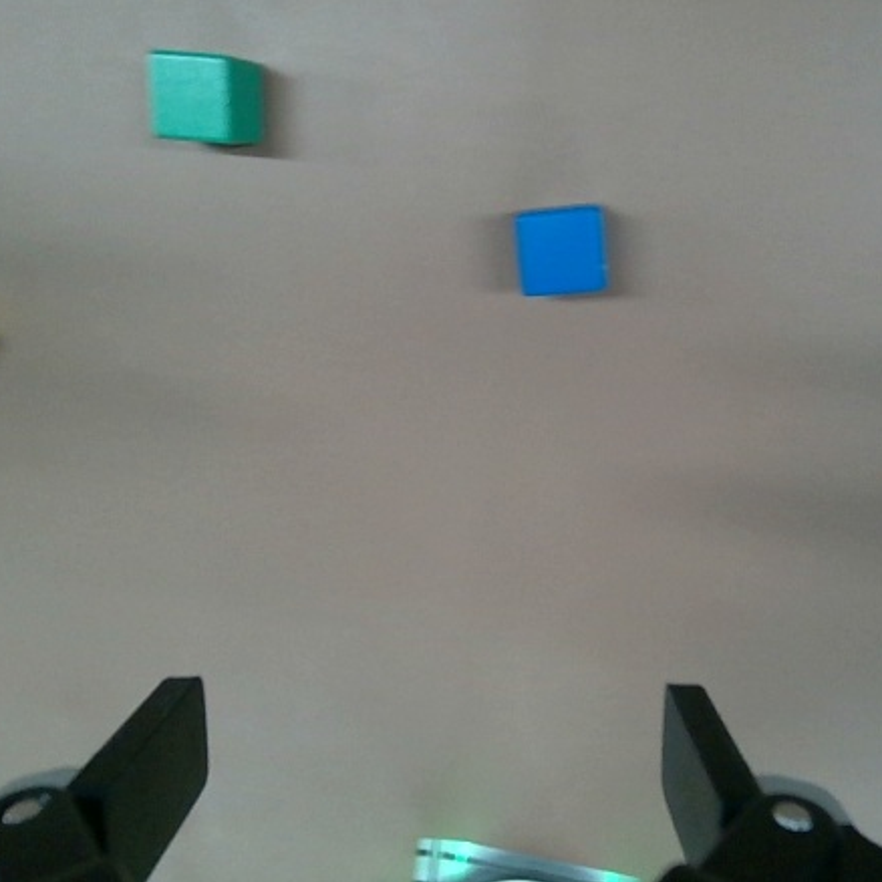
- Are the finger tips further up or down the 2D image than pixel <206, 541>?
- In the 2D image, the finger tips appear further down.
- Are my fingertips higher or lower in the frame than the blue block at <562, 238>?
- The fingertips are lower in the frame.
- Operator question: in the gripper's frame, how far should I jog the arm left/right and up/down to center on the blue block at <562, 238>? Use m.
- It's 0.054 m to the right and 0.130 m up.
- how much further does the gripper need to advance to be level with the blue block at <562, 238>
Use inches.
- 12.4 in along the approach axis.
